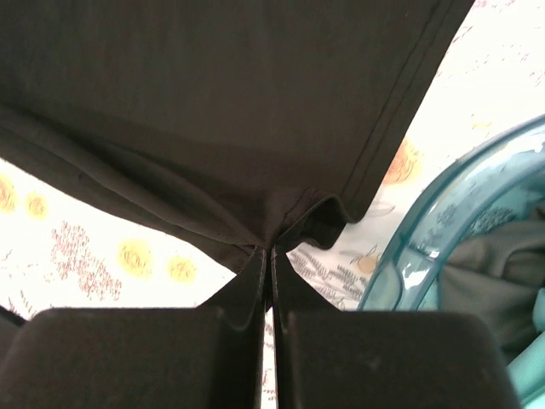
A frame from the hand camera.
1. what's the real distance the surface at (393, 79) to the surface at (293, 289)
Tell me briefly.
The surface at (393, 79) and the surface at (293, 289) are 5.9 in apart.
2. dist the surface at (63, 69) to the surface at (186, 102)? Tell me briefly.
From the surface at (63, 69) to the surface at (186, 102) it is 4.3 in.
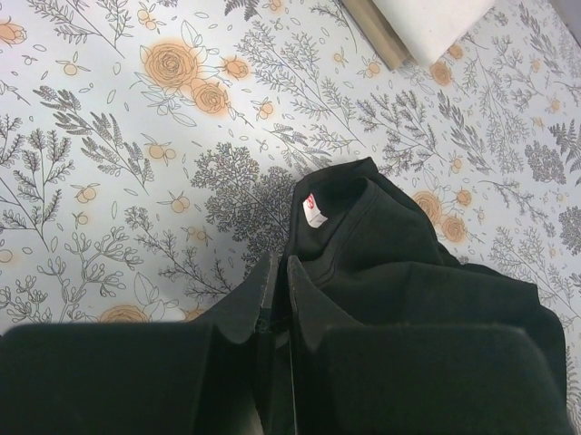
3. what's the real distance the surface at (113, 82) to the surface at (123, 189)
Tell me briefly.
The surface at (113, 82) and the surface at (123, 189) are 3.5 in apart.
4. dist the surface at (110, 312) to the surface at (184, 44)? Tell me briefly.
From the surface at (110, 312) to the surface at (184, 44) it is 9.0 in.
